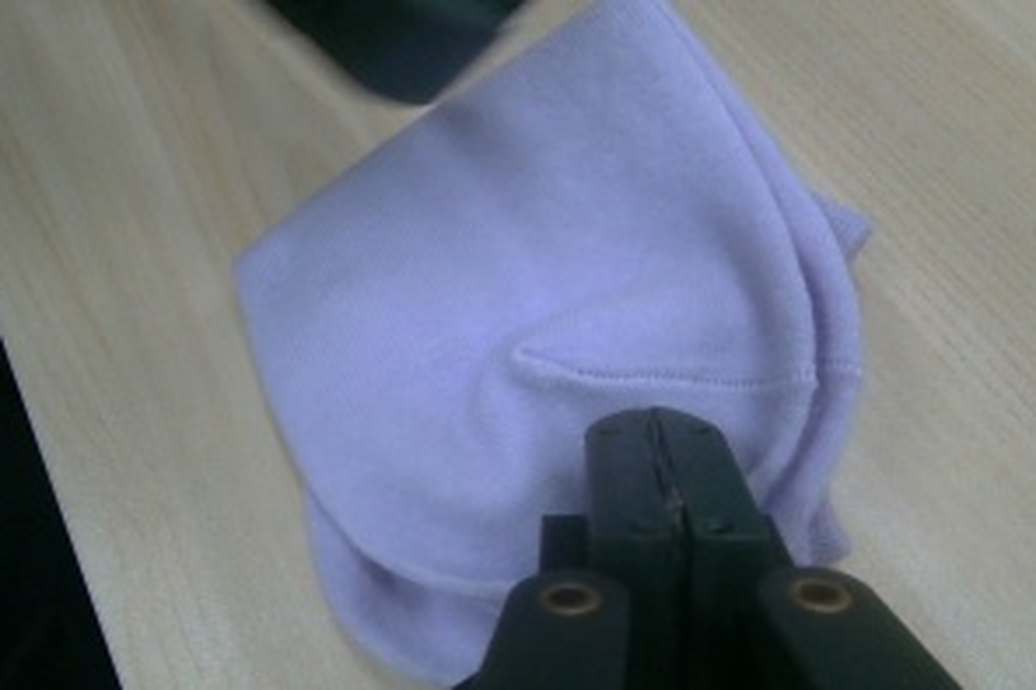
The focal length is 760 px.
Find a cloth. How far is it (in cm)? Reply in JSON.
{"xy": [568, 264], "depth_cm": 11.7}
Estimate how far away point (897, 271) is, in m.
0.129
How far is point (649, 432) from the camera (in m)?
0.091
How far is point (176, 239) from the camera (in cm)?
14.8
